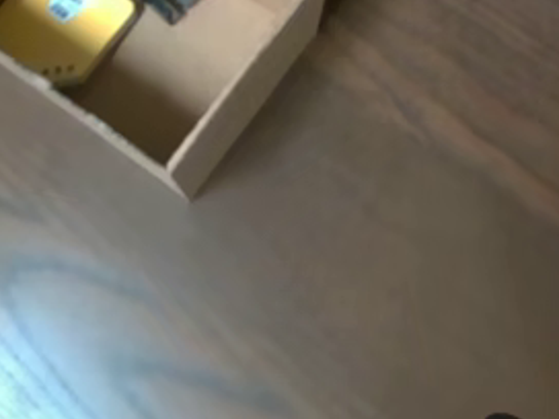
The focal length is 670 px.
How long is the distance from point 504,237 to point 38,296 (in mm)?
287

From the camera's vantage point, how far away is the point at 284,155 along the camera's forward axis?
0.429 meters

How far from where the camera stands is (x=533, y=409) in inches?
16.31

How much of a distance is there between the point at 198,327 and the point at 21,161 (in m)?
0.160

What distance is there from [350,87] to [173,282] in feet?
0.539

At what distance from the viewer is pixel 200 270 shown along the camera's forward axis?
0.418 meters

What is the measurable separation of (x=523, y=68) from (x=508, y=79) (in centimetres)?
1.0

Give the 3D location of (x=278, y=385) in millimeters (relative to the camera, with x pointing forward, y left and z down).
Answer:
(411, 2, 107)

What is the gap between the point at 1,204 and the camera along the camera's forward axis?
418 mm

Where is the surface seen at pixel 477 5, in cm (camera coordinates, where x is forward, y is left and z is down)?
(44.4, -11.7, -12.5)

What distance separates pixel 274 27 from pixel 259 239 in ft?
0.452

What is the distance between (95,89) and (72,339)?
0.164 m

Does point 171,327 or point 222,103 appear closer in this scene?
point 222,103

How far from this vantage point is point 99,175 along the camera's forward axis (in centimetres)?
42.3

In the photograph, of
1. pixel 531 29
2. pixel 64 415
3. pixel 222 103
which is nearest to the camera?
pixel 222 103

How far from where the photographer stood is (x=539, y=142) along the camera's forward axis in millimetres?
434

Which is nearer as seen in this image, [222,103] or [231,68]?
[222,103]

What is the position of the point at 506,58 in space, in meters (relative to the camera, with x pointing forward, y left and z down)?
(0.440, -0.132, -0.091)

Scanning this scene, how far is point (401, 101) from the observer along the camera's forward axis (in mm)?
435

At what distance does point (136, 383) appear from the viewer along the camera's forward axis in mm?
408

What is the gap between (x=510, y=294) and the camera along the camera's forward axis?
1.385ft

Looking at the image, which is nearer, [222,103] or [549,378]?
[222,103]

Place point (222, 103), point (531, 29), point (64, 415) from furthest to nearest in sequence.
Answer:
1. point (531, 29)
2. point (64, 415)
3. point (222, 103)
